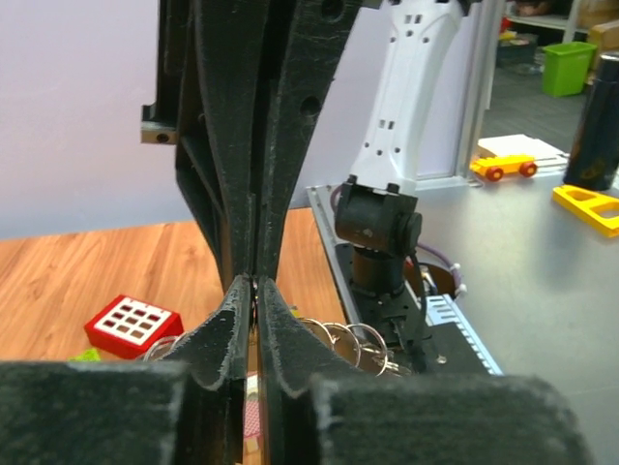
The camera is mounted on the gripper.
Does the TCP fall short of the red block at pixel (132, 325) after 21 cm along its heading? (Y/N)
N
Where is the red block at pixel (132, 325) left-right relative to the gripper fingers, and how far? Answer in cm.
14.4 cm to the left
